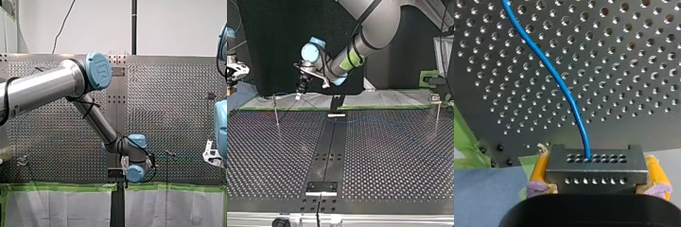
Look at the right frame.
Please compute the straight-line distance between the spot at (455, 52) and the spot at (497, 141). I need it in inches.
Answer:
5.4
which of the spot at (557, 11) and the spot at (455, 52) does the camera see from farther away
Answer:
spot at (455, 52)
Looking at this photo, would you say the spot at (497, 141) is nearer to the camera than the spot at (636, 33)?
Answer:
No.
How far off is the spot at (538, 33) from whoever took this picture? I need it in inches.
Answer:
12.1
